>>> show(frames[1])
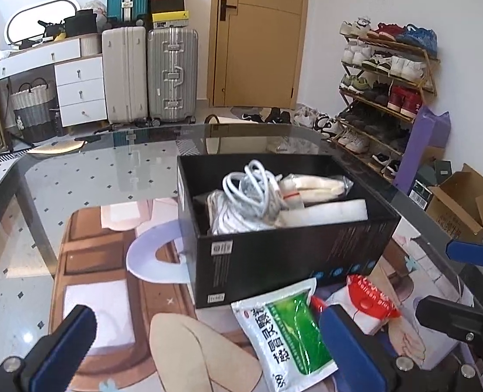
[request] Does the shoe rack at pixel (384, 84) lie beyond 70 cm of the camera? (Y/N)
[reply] Y
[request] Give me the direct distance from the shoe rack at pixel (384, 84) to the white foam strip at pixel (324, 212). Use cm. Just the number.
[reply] 172.2
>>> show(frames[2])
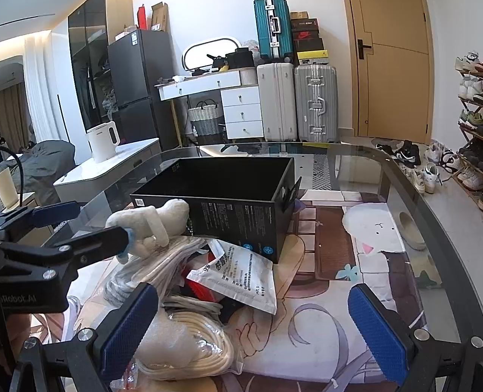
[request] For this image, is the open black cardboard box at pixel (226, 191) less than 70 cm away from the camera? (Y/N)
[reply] Y
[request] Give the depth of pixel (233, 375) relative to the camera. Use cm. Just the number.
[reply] 13.2
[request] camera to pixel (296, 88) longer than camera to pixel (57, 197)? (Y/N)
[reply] Y
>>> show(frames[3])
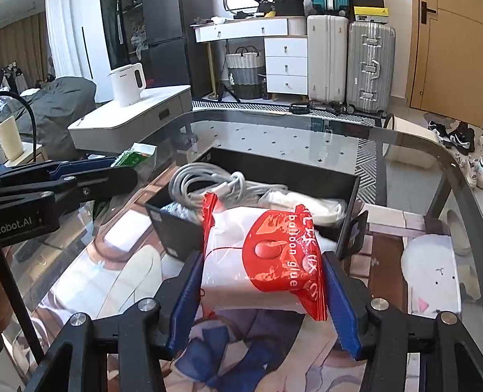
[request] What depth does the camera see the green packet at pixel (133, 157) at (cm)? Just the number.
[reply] 16.2
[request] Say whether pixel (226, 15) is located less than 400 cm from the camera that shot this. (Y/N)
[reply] Y
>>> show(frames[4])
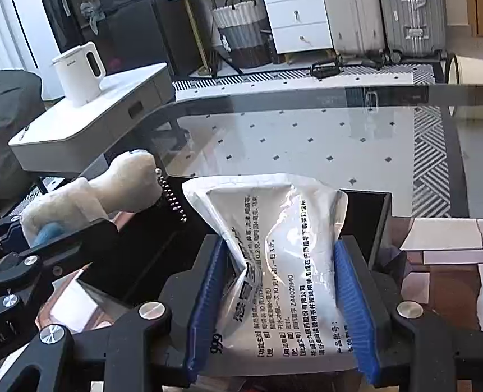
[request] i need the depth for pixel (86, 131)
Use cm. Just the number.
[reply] 103.6
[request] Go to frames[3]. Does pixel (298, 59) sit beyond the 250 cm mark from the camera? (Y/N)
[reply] N
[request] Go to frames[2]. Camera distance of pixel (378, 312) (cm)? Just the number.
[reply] 7.1
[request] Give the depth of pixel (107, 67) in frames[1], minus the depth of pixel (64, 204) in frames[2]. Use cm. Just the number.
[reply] 129.7
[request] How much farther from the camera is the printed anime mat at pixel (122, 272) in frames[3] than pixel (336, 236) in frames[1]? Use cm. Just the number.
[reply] 6.3
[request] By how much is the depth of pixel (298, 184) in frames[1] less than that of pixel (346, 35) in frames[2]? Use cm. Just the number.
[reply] 145.3
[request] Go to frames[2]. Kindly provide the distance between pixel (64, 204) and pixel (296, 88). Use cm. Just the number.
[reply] 189.1
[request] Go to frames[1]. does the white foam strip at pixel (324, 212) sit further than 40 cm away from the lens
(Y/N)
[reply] N
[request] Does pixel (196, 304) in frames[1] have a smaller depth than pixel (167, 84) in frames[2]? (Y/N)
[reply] Y
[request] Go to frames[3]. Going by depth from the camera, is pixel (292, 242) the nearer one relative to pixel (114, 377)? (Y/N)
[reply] Y
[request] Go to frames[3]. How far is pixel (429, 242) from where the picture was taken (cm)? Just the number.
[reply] 22.9
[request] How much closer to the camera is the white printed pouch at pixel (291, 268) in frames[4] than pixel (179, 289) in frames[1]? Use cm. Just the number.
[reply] 9.1
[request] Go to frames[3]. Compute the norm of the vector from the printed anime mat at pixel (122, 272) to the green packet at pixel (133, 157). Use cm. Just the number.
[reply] 15.6
